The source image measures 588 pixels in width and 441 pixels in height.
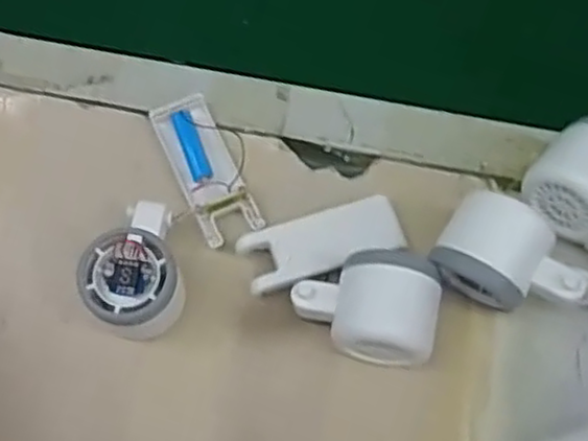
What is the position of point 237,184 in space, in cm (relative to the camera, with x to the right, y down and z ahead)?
(-3.8, -2.4, 48.9)

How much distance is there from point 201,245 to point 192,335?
0.06m

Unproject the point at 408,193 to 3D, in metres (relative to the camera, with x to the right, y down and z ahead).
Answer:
(0.075, -0.017, 0.493)

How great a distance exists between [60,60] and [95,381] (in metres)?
0.23

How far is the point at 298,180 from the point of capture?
1.626 feet

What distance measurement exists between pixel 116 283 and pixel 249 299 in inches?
3.33

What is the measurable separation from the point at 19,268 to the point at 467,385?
0.29 meters

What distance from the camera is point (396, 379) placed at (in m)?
0.45

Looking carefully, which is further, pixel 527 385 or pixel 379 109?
pixel 379 109

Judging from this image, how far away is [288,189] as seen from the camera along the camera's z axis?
49.3 centimetres

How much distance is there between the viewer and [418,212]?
1.600 ft

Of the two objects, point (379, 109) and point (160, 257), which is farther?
point (379, 109)

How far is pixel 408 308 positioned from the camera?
1.384 feet

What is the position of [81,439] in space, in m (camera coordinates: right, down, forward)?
(-0.130, 0.134, 0.437)

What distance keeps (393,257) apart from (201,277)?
12.2 centimetres

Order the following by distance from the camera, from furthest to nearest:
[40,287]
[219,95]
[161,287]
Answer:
[219,95], [40,287], [161,287]

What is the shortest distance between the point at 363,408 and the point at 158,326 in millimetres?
137

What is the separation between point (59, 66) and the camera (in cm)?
52.3

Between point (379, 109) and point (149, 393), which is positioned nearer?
point (149, 393)

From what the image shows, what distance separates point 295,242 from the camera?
0.47 m

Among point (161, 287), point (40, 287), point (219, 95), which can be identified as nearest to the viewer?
point (161, 287)

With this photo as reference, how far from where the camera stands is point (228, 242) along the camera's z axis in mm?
477

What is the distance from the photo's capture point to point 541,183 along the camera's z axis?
0.45 meters
